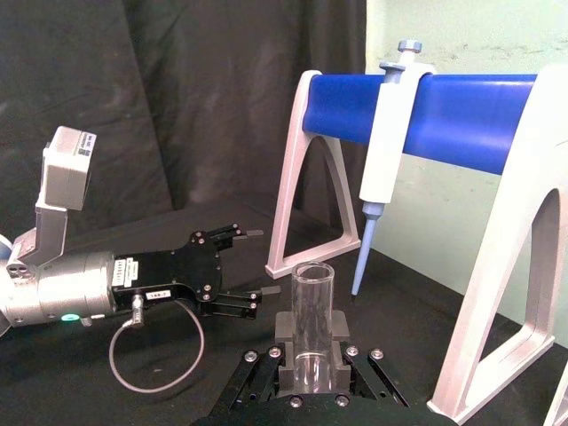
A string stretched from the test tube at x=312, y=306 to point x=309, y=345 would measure 18 millimeters.
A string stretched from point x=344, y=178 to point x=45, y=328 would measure 441 millimeters.
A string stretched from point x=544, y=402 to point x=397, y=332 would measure 141 millimeters.
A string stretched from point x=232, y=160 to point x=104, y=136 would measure 269 millimeters.
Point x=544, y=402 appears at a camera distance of 316 millimeters.
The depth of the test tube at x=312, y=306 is 139 millimeters.
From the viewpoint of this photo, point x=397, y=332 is 404 millimeters away.
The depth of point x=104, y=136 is 636 millimeters.
